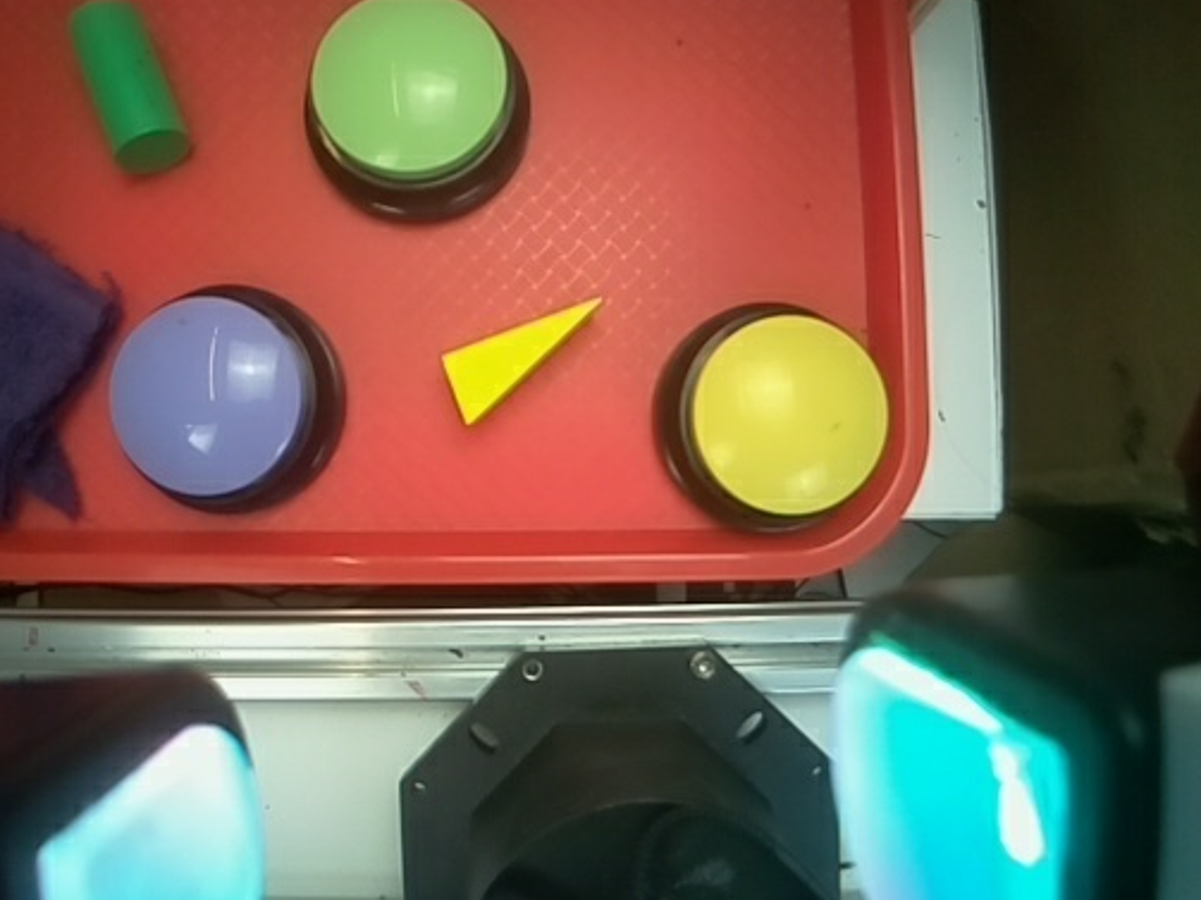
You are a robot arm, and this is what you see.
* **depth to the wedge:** 0.263 metres
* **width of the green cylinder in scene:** 0.028 metres
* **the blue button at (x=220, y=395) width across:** 0.070 metres
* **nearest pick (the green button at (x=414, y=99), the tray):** The green button
